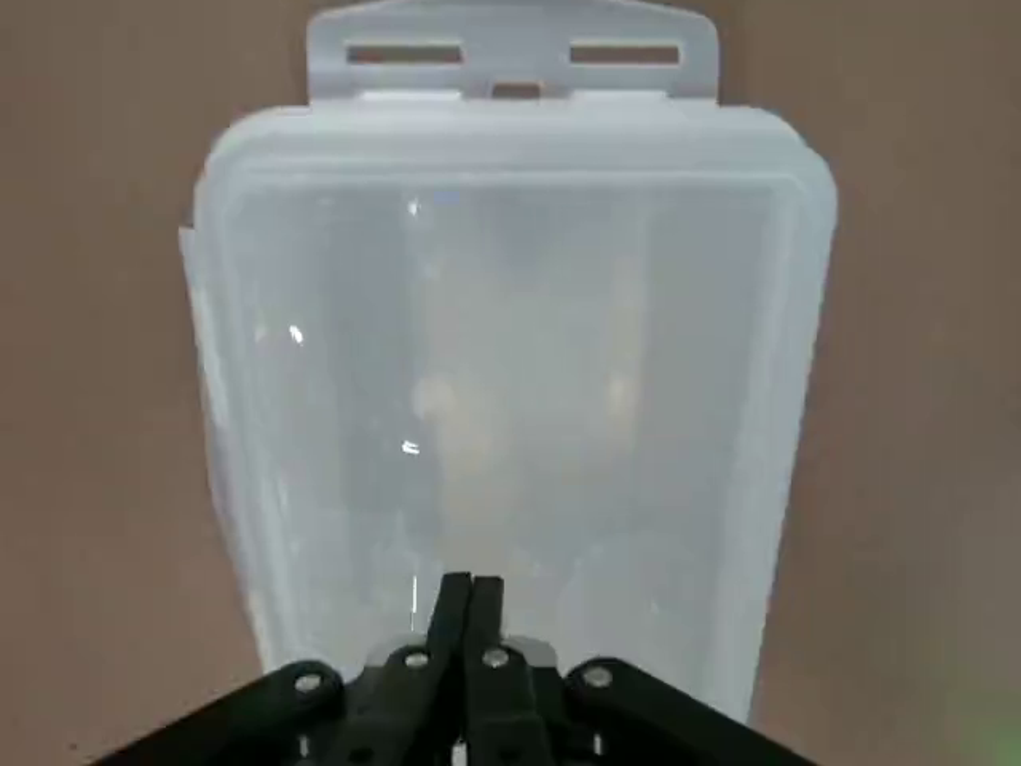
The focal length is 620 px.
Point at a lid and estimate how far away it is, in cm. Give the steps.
Pixel: (496, 385)
Edges: (192, 307), (807, 373)
Size in pixels = sqrt((807 - 192)^2 + (373 - 307)^2) = 619 px
True size ≈ 25.4 cm
Depth = focal length * true size / size in pixels = 620 * 25.4 / 619 = 25.4 cm
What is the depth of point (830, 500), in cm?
32.2
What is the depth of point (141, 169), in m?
0.24
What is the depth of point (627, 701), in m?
0.09
